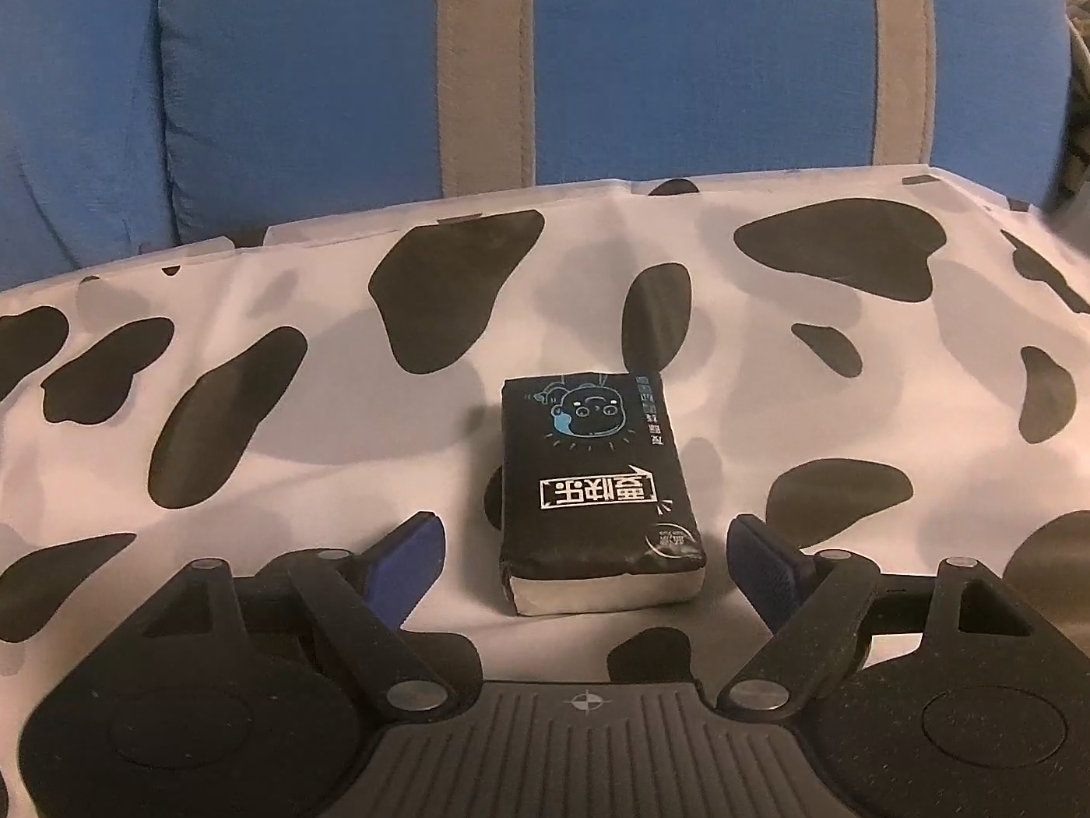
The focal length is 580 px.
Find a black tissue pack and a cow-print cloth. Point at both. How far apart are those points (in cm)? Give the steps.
Black tissue pack: pixel (599, 486), depth ~ 14.7 cm
Cow-print cloth: pixel (902, 370), depth ~ 18.9 cm
Gap in the image plane ~ 11.7 cm
Depth gap = 18.9 - 14.7 = 4.2 cm
Total distance = sqrt(gap in the image plane**2 + depth gap**2) = sqrt(11.7**2 + 4.2**2) = 12.4 cm
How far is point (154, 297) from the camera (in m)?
0.225
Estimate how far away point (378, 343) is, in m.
0.214
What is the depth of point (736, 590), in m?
0.144
